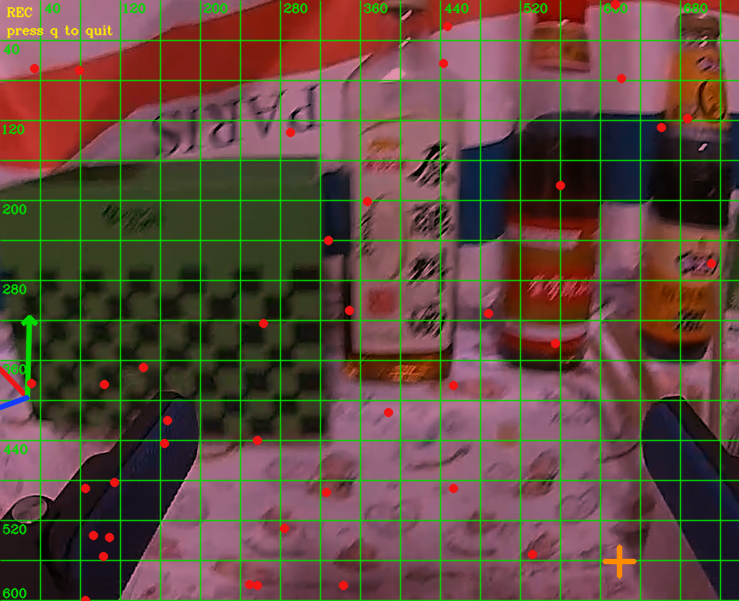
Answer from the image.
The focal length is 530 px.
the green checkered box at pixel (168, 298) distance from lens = 9.3 inches
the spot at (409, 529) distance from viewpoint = 12.6 inches
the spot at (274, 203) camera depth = 8.9 inches
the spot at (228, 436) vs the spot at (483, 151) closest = The spot at (228, 436)
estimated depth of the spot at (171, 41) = 10.9 inches
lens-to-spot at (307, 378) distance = 10.1 inches
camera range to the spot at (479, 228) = 13.0 inches
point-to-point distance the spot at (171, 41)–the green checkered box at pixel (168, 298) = 6.3 inches
